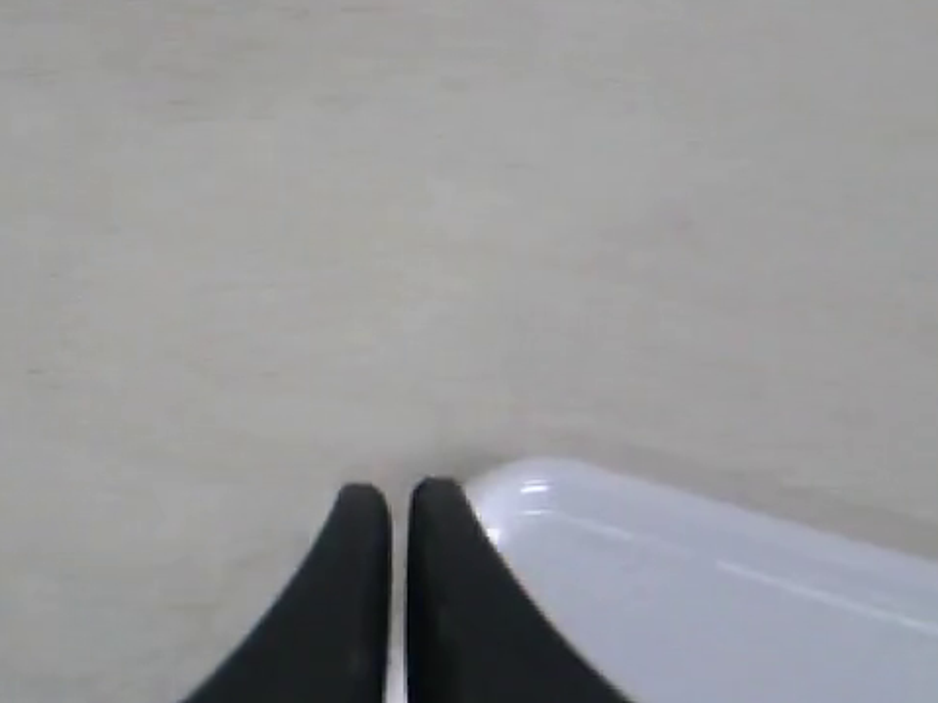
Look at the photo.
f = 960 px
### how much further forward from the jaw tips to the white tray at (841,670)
~11 cm

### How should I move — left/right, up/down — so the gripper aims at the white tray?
right by 12 cm and down by 11 cm

